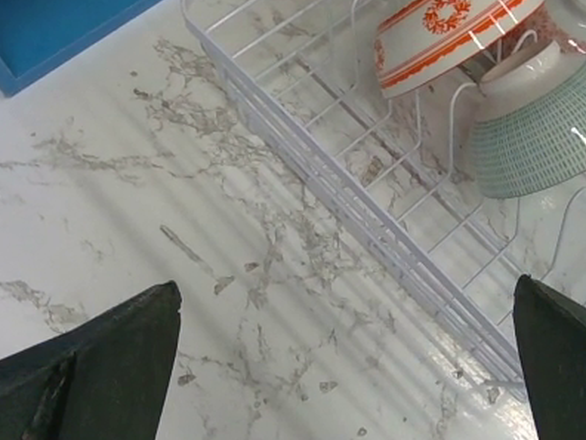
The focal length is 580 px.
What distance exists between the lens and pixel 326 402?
0.35 meters

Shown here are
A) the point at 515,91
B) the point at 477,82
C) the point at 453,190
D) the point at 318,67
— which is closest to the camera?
the point at 515,91

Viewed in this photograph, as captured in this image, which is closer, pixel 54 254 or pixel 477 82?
pixel 477 82

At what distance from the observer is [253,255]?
1.257ft

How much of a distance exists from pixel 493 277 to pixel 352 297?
0.316 ft

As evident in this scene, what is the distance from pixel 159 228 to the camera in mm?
389

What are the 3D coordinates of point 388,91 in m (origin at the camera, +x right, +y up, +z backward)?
(0.058, 0.079, -0.351)

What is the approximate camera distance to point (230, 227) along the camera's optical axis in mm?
390

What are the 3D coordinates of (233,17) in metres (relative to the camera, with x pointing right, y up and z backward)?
(-0.045, 0.155, -0.450)

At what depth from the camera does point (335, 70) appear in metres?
0.43

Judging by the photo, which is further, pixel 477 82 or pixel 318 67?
pixel 318 67

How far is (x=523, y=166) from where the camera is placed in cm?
30.2

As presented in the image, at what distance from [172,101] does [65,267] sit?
0.442 feet

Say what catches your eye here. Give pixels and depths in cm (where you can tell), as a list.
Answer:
- orange-and-white bowl (452, 21): 30.6 cm
- grey-green bowl (563, 125): 28.8 cm
- dish rack (358, 184)

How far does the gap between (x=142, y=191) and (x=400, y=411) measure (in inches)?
8.61

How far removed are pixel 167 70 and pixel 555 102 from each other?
27.1 cm

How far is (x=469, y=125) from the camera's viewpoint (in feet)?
1.14

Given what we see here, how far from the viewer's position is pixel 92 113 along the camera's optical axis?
419 millimetres
